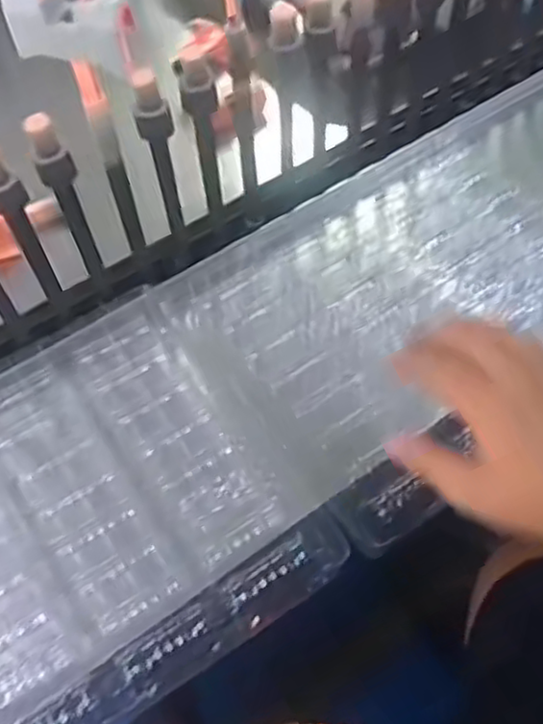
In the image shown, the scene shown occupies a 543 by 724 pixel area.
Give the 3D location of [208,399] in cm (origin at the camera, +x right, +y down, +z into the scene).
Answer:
(-5.1, 3.1, 56.1)

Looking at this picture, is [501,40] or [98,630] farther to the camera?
[501,40]

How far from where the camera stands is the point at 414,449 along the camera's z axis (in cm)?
42.1

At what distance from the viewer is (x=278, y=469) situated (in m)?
0.501

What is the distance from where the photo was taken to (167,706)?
967 millimetres

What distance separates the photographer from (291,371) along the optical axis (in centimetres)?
54.4

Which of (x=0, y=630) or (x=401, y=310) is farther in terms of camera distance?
(x=401, y=310)

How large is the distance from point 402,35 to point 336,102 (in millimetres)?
74

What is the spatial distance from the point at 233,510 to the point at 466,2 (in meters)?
0.476

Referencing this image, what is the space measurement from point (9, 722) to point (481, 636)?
0.440 metres

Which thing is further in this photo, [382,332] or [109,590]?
[382,332]

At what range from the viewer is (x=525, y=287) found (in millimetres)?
592

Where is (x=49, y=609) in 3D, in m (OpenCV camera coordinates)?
(-0.151, 0.168, 0.460)

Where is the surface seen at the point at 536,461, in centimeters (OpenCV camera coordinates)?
(15.0, 5.6, 38.1)

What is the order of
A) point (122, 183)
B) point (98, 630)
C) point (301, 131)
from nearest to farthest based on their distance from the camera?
point (98, 630) → point (122, 183) → point (301, 131)

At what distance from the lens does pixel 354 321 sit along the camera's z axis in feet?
1.885

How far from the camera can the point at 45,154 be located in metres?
0.475

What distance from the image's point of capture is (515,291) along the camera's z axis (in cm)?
58.3

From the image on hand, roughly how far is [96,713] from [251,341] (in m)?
0.292

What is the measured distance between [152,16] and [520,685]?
1.068m

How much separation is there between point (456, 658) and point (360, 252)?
1.340ft

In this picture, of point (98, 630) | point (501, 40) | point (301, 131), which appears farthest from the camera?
point (501, 40)

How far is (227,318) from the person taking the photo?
1.860 feet
